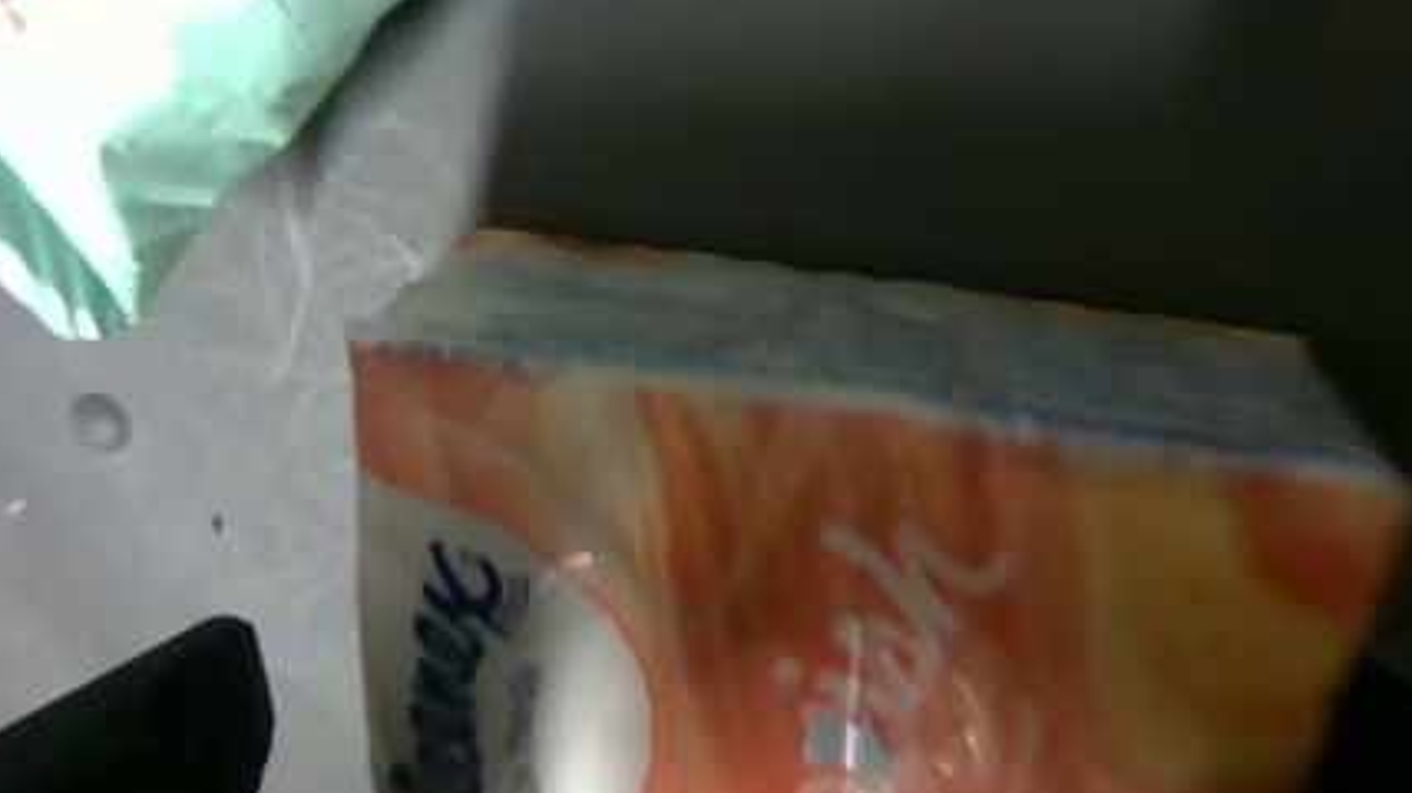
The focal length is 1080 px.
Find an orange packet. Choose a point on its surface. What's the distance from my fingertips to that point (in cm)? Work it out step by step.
Where the fingertips would meet: pixel (738, 682), depth: about 9.5 cm
Orange packet: pixel (877, 569), depth: about 7.3 cm
Ahead = object depth - fingertip depth = 7.3 - 9.5 = -2.2 cm
Right of the fingertips: about 1.0 cm
Down from the fingertips: about -1.6 cm
Distance = sqrt(ahead^2 + right^2 + down^2) = sqrt((-2.2)^2 + 1.0^2 + (-1.6)^2) = 2.9 cm
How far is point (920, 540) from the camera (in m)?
0.07
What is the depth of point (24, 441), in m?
0.11
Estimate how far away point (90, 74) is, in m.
0.07
